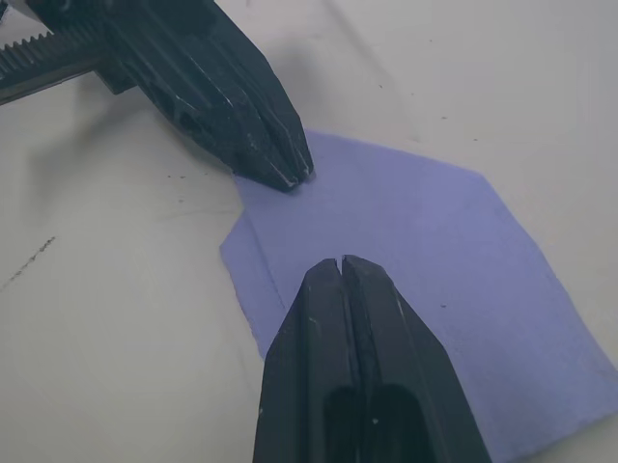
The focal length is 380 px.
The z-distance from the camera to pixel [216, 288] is 10.3 centimetres.
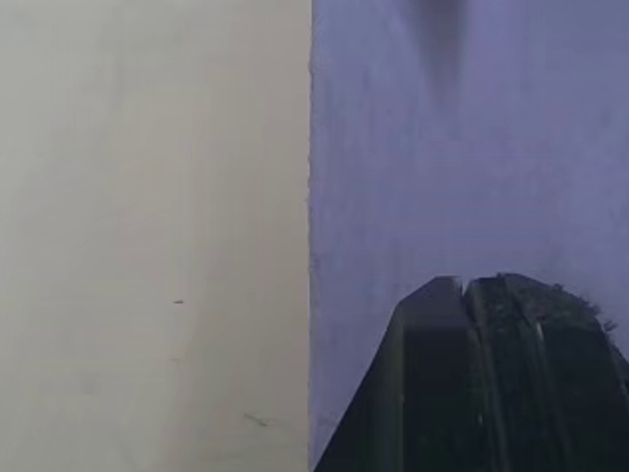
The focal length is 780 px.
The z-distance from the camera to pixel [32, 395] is 11.1 centimetres.
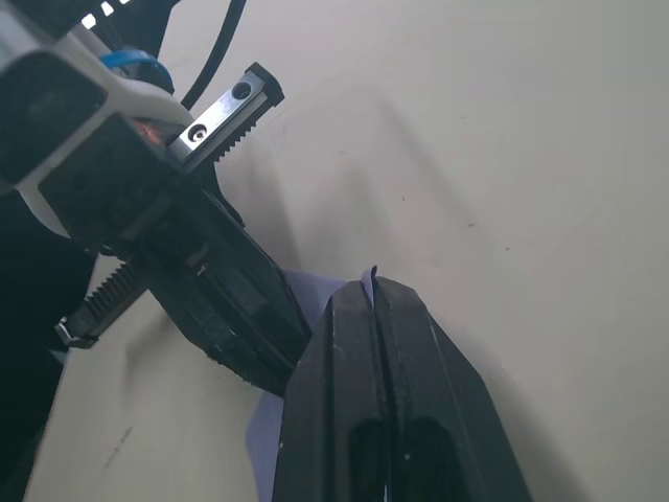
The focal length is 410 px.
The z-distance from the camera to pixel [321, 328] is 7.7 centimetres.
